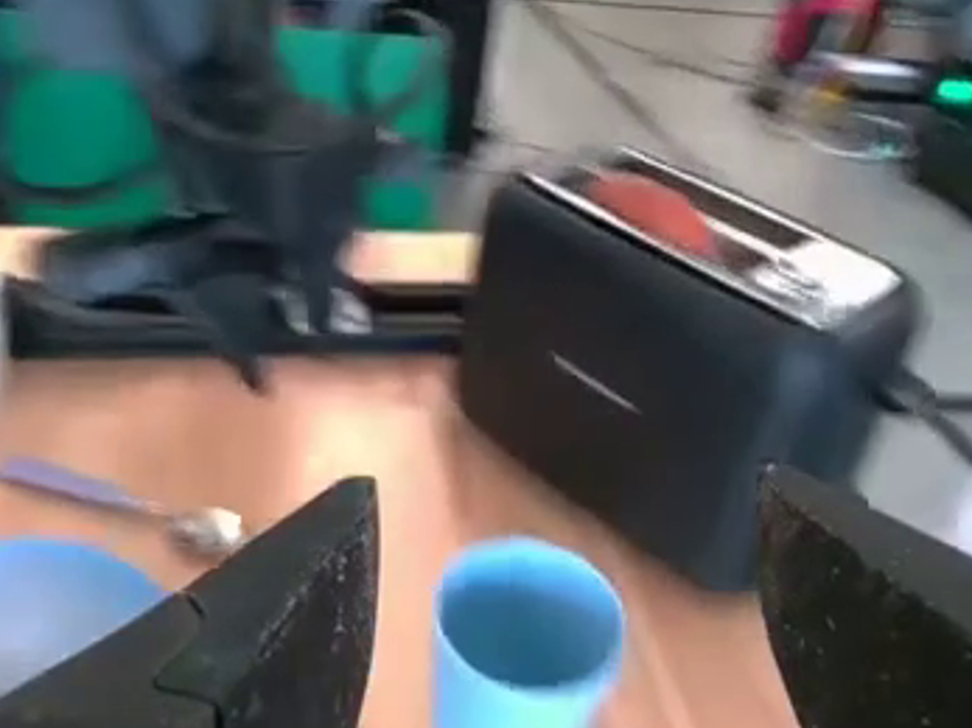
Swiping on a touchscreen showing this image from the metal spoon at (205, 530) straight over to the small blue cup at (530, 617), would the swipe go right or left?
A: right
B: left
A
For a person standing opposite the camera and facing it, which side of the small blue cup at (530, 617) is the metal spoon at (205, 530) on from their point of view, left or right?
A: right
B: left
A
